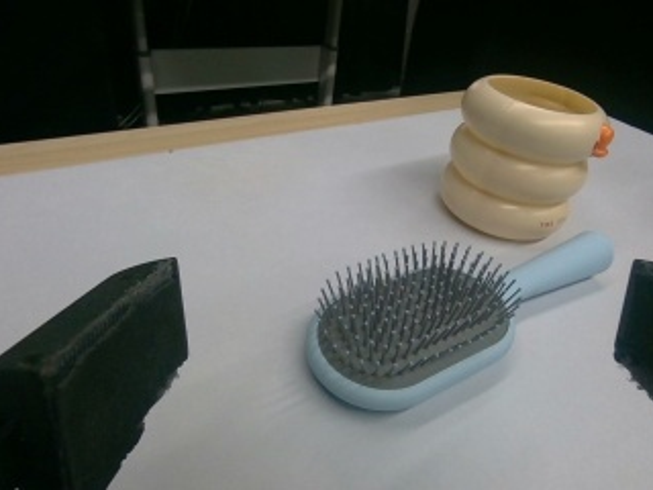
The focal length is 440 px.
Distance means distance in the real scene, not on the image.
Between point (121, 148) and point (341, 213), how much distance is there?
223mm

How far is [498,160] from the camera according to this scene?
0.967ft

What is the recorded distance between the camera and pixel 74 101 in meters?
1.33

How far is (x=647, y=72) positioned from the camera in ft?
2.17

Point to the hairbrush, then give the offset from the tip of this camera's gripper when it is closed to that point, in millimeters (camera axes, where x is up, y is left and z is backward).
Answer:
(415, 325), offset (-31, -24, -95)

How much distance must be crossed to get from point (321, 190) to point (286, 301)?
0.419ft

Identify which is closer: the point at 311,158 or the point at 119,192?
the point at 119,192

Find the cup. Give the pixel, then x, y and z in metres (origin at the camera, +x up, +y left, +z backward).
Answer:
(523, 156), at (0.059, -0.131, -0.285)

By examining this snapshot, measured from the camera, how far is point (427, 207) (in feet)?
1.17

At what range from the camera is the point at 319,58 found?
1.90 meters

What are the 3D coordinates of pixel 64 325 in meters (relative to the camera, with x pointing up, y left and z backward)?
(-0.011, 0.037, -0.065)

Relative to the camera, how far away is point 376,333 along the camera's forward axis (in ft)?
0.67

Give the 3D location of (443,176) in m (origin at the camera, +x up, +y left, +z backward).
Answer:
(0.054, -0.094, -0.346)

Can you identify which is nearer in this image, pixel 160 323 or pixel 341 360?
pixel 160 323

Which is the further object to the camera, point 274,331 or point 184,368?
point 274,331

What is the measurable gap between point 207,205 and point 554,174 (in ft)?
0.79

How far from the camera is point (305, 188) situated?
0.36 meters

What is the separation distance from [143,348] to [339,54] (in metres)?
2.38

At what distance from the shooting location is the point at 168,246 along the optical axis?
281 millimetres
